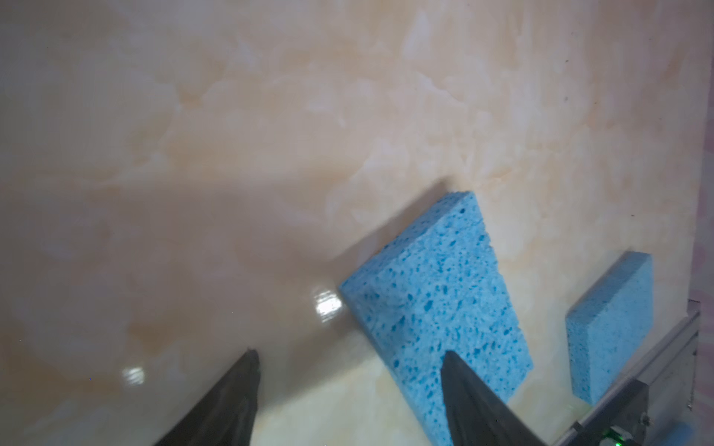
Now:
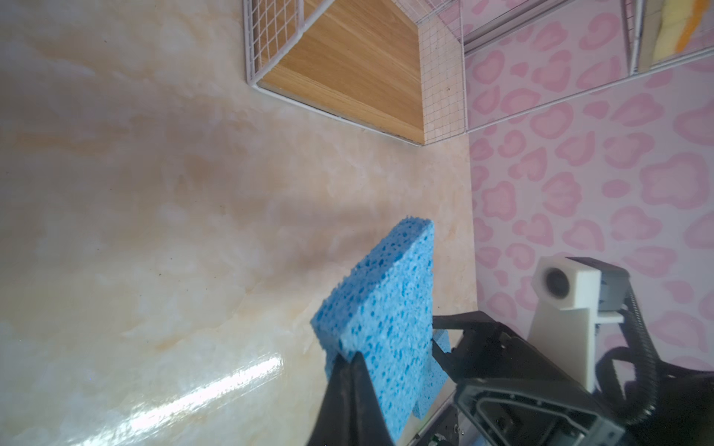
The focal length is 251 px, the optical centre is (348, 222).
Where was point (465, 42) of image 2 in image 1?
out of view
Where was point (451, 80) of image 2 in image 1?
out of view
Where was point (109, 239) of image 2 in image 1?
out of view
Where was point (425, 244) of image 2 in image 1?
moved
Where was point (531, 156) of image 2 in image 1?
out of view
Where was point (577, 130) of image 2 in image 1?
out of view
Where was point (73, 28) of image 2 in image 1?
out of view
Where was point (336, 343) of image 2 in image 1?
moved
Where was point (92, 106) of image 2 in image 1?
out of view
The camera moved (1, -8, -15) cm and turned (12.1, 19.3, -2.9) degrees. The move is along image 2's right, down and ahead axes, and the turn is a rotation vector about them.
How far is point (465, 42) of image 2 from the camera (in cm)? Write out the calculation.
Match in image 1: out of view, so can't triangulate
Depth ≈ 63.0 cm
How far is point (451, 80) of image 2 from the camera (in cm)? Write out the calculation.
Match in image 1: out of view, so can't triangulate
Depth ≈ 54.7 cm
